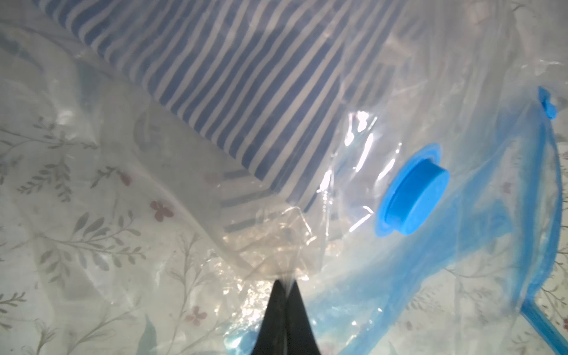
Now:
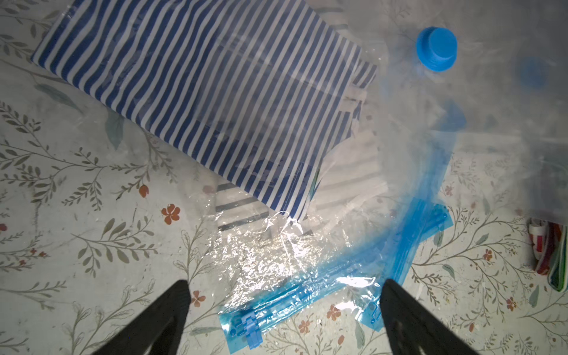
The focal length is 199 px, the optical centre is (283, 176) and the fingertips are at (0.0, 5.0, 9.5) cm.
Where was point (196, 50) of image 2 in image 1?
out of view
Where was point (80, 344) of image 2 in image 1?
out of view
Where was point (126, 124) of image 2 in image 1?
[102, 86]
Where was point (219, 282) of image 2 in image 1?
[225, 296]
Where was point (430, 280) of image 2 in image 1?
[479, 295]
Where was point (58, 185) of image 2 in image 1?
[11, 166]
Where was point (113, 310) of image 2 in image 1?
[88, 330]
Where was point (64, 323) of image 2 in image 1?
[25, 346]
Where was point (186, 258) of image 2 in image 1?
[183, 265]
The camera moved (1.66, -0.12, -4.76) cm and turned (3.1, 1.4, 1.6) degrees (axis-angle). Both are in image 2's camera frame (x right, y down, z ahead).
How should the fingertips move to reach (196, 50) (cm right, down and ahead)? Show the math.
In image 1: out of view, so can't triangulate
Depth by eye: about 20.4 cm
Right of the camera: about -9.0 cm
Down from the camera: about -12.2 cm
From the fingertips = (right, down, depth) - fingertips = (-9.0, -12.2, 20.4) - (0.0, 5.0, 9.5) = (-9.0, -17.2, 10.9) cm
Between the fingers? no
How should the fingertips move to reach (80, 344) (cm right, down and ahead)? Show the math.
In image 1: out of view, so can't triangulate
Depth by eye: about 16.6 cm
Right of the camera: about -17.0 cm
Down from the camera: about 13.2 cm
From the fingertips = (right, down, depth) - fingertips = (-17.0, 13.2, 16.6) - (0.0, 5.0, 9.5) = (-17.0, 8.2, 7.1) cm
Between the fingers? no
